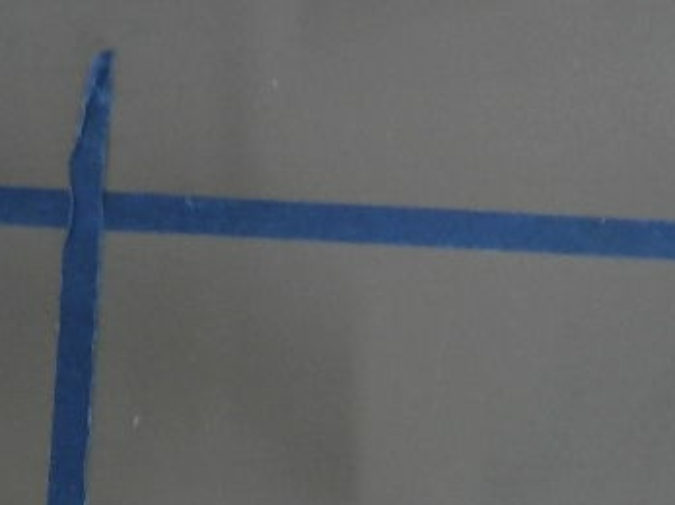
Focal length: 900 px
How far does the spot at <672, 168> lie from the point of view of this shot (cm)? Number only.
22.7

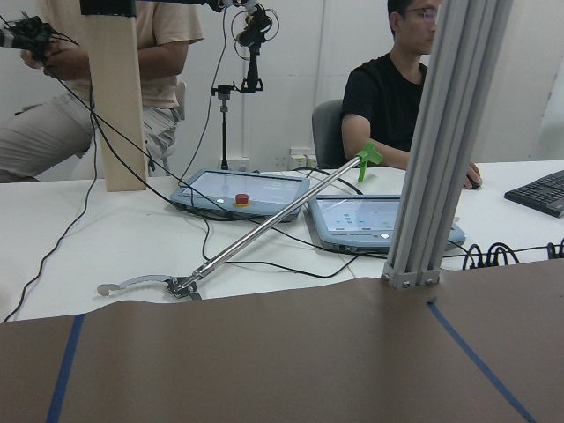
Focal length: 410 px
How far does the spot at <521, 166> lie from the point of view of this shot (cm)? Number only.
127.9

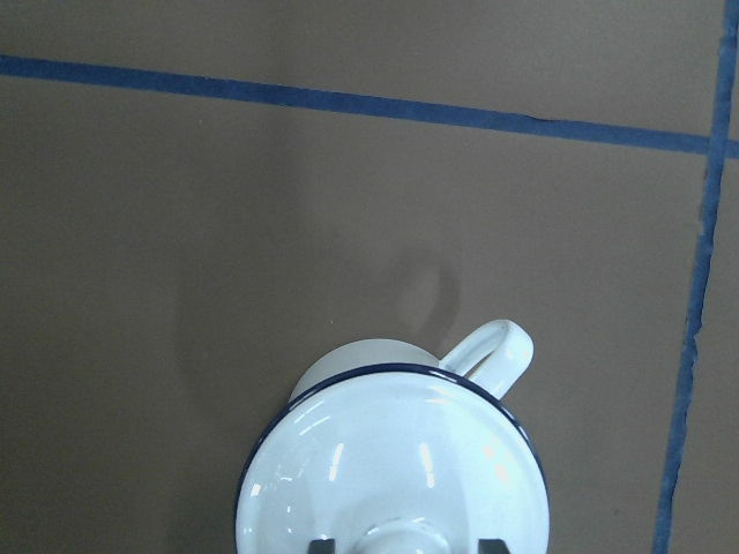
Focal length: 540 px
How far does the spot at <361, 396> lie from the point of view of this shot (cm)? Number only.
17.7

